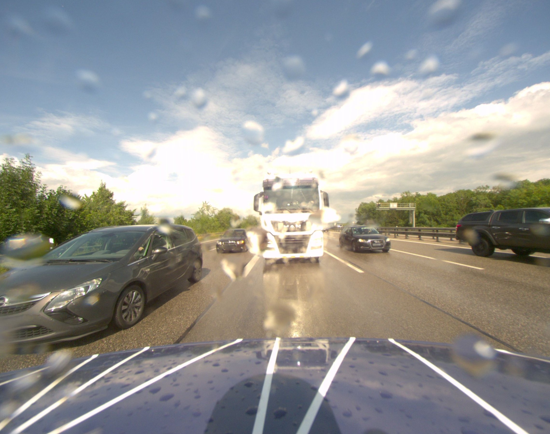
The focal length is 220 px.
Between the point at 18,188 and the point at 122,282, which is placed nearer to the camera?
the point at 122,282

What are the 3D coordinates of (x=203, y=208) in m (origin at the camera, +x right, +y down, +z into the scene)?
(-18.51, -2.12, 57.39)

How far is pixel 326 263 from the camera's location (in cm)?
888

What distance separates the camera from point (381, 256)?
1023cm

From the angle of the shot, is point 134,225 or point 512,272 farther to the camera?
point 134,225

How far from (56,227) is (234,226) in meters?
54.3

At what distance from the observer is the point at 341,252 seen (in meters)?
11.8

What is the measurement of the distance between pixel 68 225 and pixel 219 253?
9982mm

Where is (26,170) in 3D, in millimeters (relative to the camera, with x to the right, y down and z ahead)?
(-14560, -2719, 13333)

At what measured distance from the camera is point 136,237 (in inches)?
176

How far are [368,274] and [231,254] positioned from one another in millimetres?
8657

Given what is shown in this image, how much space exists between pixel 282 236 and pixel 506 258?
29.7ft

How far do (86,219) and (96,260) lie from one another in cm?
1568

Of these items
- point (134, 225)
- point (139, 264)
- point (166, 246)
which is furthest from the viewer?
point (134, 225)

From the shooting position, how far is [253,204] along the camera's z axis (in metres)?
8.66

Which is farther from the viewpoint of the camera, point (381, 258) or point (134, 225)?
point (134, 225)

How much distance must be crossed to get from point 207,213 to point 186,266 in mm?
54445

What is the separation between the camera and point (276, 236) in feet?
29.2

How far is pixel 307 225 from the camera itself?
8372mm

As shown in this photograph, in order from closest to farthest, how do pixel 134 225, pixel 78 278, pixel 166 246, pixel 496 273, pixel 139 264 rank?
pixel 78 278 → pixel 139 264 → pixel 166 246 → pixel 496 273 → pixel 134 225

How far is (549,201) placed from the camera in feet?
128

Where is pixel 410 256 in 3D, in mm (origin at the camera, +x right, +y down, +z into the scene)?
(6201, 1806, 9831)

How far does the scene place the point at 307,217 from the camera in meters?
8.92
